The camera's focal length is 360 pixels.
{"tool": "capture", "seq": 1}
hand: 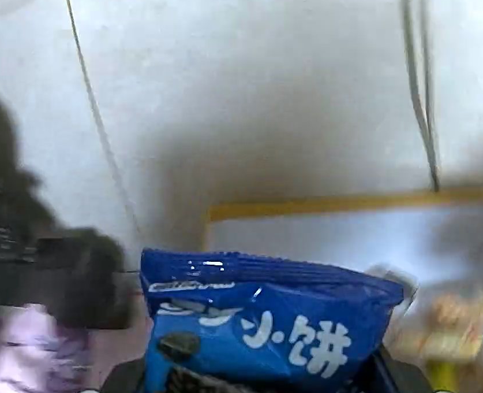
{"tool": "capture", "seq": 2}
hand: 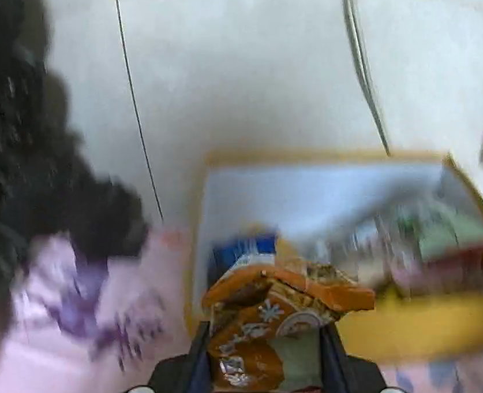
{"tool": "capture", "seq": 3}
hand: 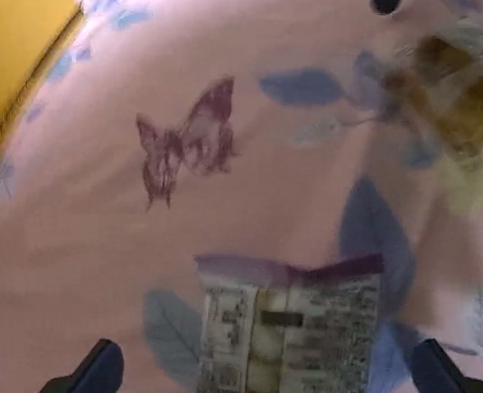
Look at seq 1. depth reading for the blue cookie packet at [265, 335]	0.088 m
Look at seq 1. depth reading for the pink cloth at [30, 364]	0.318 m
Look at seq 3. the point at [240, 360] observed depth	0.104 m
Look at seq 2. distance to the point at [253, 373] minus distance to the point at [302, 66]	-0.288 m
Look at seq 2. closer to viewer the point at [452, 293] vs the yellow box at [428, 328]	The yellow box at [428, 328]
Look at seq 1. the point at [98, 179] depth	0.333 m
